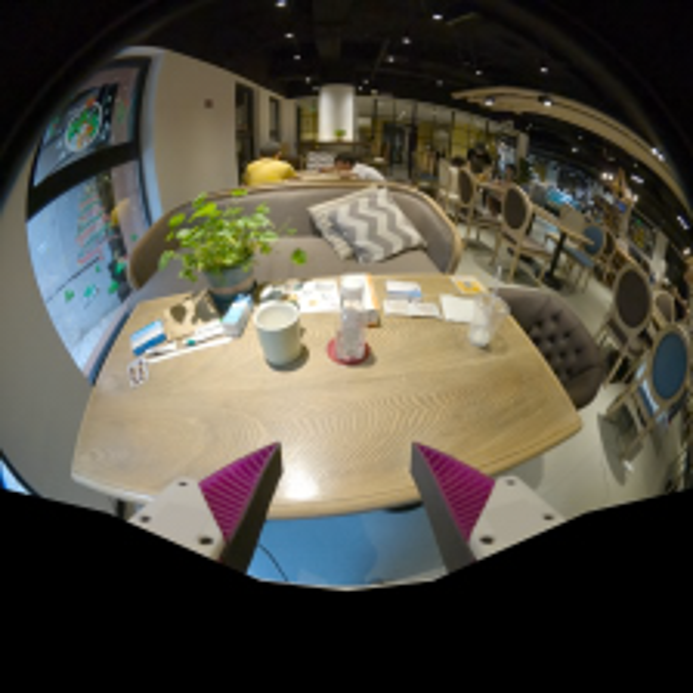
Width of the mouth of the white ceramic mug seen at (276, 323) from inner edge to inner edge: 8 centimetres
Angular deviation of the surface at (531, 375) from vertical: 90°
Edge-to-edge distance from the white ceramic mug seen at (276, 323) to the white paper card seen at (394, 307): 23 centimetres
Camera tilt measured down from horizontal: 45°
